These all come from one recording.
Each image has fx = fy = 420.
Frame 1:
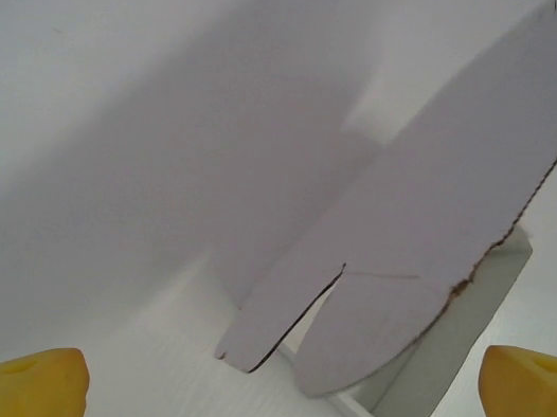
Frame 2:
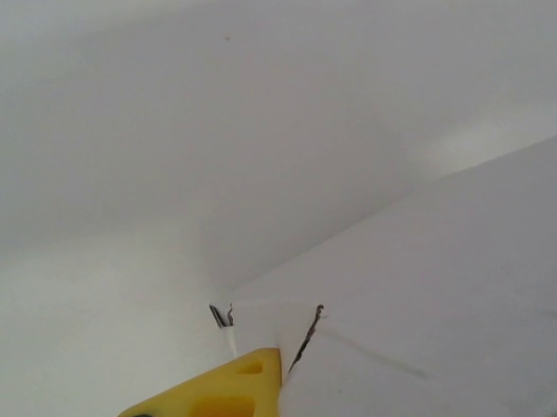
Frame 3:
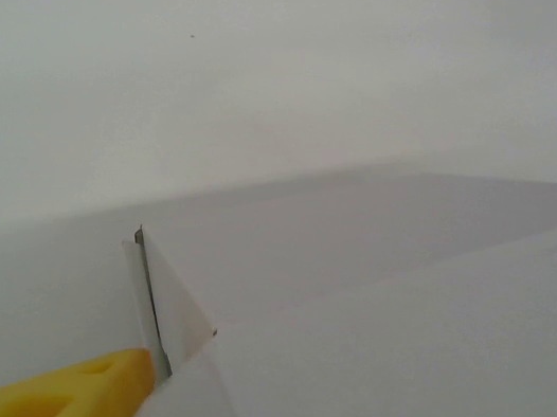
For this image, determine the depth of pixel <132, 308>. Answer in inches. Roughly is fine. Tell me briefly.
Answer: Around 7 inches.
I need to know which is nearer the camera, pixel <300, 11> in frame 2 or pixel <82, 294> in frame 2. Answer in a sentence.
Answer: Pixel <82, 294> in frame 2 is closer.
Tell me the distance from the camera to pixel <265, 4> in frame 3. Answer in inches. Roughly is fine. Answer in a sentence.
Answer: The depth is 13 inches.
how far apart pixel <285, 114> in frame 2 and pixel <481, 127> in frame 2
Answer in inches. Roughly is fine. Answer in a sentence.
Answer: I'd say 5 inches.
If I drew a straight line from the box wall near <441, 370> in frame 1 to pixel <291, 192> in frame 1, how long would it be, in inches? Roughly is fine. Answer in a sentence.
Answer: The distance is about 6 inches.
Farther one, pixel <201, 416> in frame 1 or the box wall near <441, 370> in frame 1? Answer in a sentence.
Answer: It's the box wall near <441, 370> in frame 1.
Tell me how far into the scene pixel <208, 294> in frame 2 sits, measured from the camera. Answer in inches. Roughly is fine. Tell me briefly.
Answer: Looks like 9 inches.
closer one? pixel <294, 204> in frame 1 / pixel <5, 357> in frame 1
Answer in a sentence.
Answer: Pixel <5, 357> in frame 1 is closer to the camera.
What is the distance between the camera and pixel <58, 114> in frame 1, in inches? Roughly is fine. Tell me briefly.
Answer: 9 inches.
